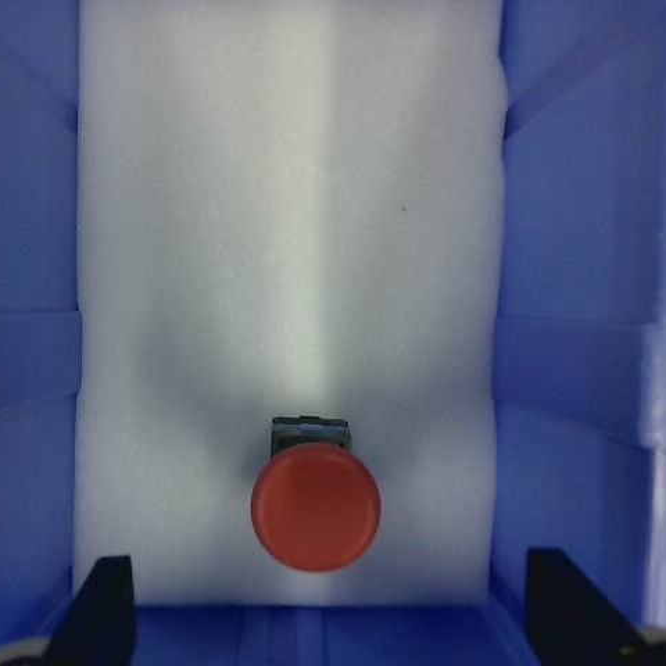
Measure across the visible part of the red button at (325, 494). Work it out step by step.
Actual size ≈ 3.7 cm
Edges: (253, 494), (379, 494)
Apparent size = 379 − 253 = 126 px
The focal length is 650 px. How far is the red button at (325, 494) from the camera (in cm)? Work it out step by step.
Distance = focal length × actual size ÷ apparent size = 650 × 3.7 ÷ 126 = 19.1 cm
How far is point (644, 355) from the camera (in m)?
0.166
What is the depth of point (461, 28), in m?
0.257
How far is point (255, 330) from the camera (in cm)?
26.3
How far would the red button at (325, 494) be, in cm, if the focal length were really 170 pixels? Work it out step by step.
Distance = focal length × actual size ÷ apparent size = 170 × 3.7 ÷ 126 = 5.0 cm
